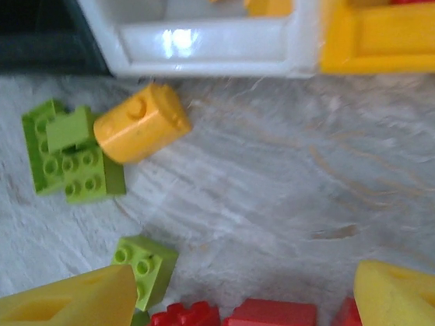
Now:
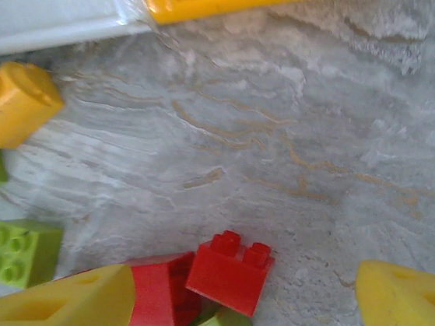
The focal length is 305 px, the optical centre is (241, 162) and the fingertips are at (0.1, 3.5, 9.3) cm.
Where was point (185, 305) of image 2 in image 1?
out of view
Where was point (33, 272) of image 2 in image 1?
[152, 294]
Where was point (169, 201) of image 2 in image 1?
[294, 248]
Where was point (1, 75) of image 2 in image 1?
[145, 98]
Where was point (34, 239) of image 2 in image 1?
[158, 264]
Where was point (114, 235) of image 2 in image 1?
[231, 270]
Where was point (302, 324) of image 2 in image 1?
out of view
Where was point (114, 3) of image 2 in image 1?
[285, 50]
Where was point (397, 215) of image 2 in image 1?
out of view
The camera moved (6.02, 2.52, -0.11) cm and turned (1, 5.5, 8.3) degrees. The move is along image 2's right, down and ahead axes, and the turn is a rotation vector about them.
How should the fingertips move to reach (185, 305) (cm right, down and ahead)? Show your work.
Match in image 1: out of view, so can't triangulate
Estimated depth ~ 14.2 cm
Right of the camera = (x - centre x) * depth / focal length = (185 - 241) * 14.2 / 305 = -2.6 cm
Down from the camera = (y - centre y) * depth / focal length = (305 - 162) * 14.2 / 305 = 6.7 cm
From the fingertips = (right, down, depth) - fingertips = (-2.6, 6.7, 14.2) - (0.1, 3.5, 9.3) = (-2.7, 3.2, 4.9) cm
Is that point where the fingertips would close? no
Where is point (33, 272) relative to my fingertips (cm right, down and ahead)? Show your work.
Match in image 1: (152, 294)
Lens distortion: small
Corrected for the turn = (152, 294) rotated by (-1, -5.5, -8.3) degrees = (140, 319)
Parallax in x = 140 - 33 = 107 px
Pixels from centre = 140 - 241 = -101 px
Depth = (focal length * move right - pixels from centre * move ahead) / parallax = (305 * 6.02 - (-101) * (-0.11)) / 107 = (1836.1 - 11.11) / 107 = 1824.99 / 107 = 17.1 cm
Right of the camera ~ -11.8 cm
Down from the camera ~ 6.3 cm
From the fingertips = (right, down, depth) - fingertips = (-11.8, 6.3, 17.1) - (0.1, 3.5, 9.3) = (-11.9, 2.8, 7.8) cm
Is that point where the fingertips would close? no
